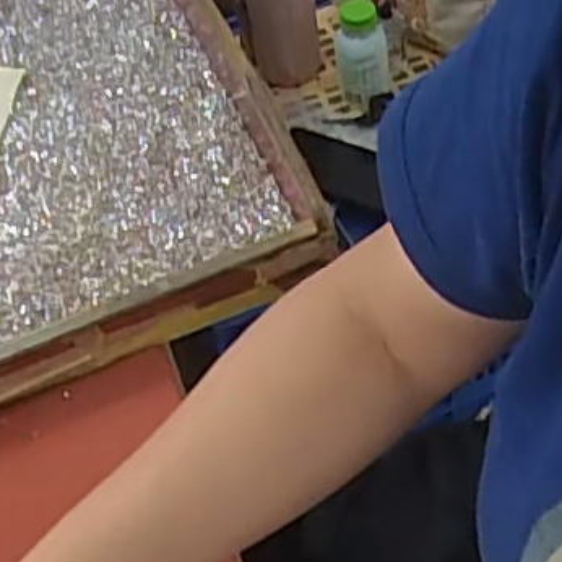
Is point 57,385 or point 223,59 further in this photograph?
point 223,59

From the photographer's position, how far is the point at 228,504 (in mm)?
432

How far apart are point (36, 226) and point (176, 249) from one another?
9.9 cm

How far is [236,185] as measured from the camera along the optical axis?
62.7cm

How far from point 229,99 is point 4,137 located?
16.5cm

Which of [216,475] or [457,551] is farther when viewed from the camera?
[457,551]

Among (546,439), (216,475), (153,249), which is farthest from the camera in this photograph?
(153,249)

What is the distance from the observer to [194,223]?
0.61 metres

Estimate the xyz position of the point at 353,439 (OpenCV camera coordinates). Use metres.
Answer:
(0.034, 0.073, 0.442)

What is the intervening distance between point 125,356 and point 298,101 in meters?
0.61

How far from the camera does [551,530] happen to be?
0.30 metres

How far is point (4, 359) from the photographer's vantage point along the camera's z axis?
544 millimetres

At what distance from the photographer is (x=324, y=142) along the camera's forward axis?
1.05 m

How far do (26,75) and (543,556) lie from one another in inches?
21.74

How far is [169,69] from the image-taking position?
688 millimetres

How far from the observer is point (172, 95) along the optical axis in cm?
67.7

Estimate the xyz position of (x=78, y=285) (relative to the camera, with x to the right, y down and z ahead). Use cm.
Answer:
(-12.5, 0.2, 59.8)

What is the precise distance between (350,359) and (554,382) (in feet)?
0.46

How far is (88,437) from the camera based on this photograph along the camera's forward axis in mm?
559

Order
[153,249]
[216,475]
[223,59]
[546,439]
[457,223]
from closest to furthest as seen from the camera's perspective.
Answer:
[546,439], [457,223], [216,475], [153,249], [223,59]

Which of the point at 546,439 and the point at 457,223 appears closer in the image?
the point at 546,439

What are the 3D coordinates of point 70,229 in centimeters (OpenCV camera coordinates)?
(-13.5, -3.4, 61.9)

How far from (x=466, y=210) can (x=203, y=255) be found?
0.916 feet
